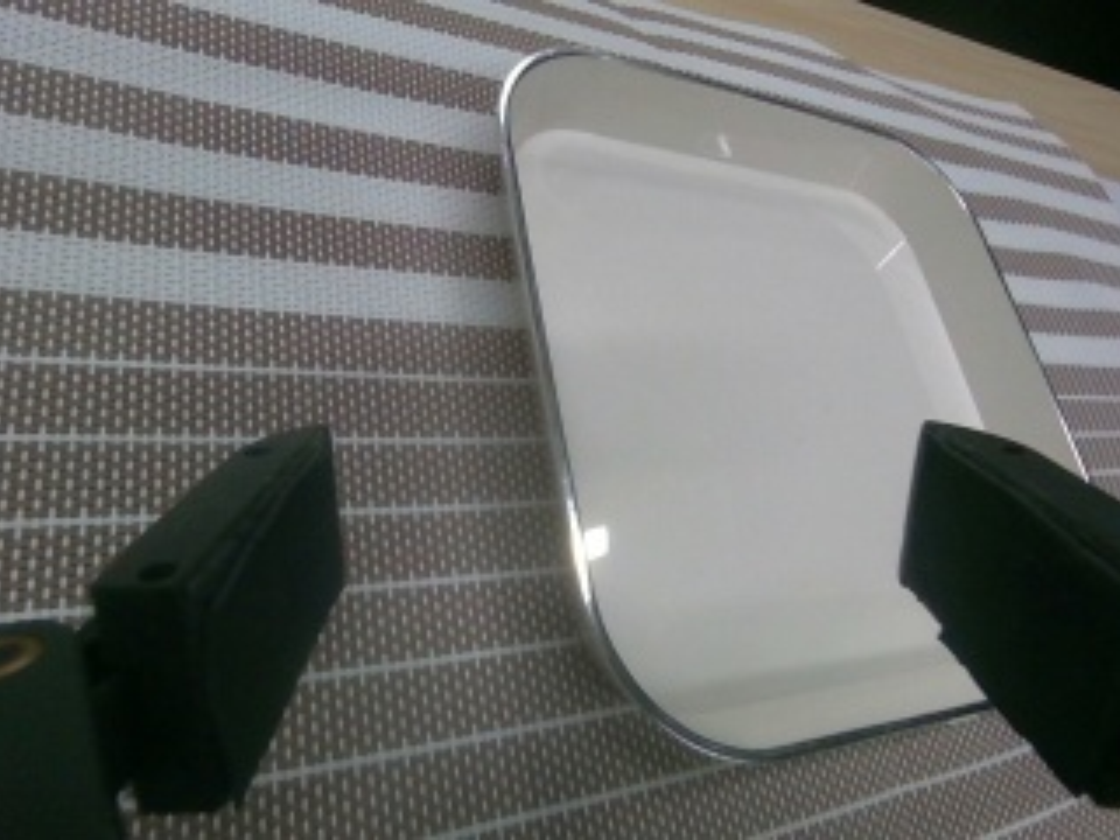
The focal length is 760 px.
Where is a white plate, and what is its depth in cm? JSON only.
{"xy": [778, 320], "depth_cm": 19.1}
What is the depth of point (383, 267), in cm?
14.6
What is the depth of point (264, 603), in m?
0.072
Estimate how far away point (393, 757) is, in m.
0.113
